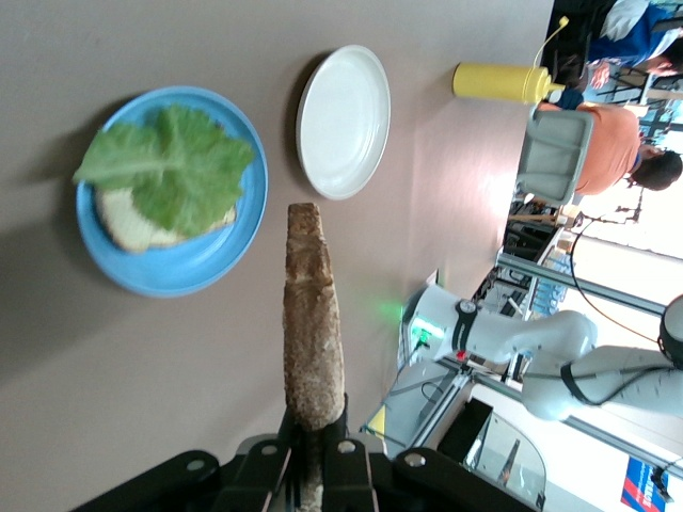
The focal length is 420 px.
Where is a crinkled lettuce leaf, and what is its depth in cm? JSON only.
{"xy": [181, 165], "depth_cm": 38.8}
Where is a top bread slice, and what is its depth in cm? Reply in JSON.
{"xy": [131, 232], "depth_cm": 38.1}
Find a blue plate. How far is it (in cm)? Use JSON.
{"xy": [176, 271], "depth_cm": 43.4}
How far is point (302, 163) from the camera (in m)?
0.526
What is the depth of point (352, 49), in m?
0.533
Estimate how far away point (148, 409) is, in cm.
47.0
